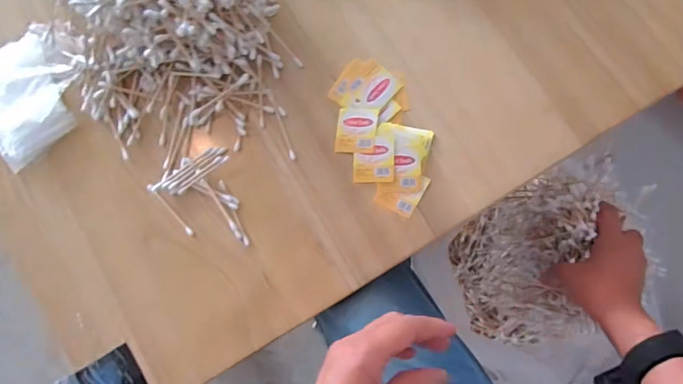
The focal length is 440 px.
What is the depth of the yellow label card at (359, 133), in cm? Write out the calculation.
Endpoints: (353, 106), (353, 154)
Real size ≈ 4.5 cm
Size in pixels = 154 - 106 = 48 px
Distance from the camera = focal length * real size / size in pixels = 440 * 4.5 / 48 = 41.2 cm
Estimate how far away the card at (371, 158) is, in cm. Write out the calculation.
Endpoints: (379, 133), (379, 183)
Real size ≈ 4.7 cm
Size in pixels = 183 - 133 = 50 px
Distance from the camera = focal length * real size / size in pixels = 440 * 4.7 / 50 = 41.4 cm
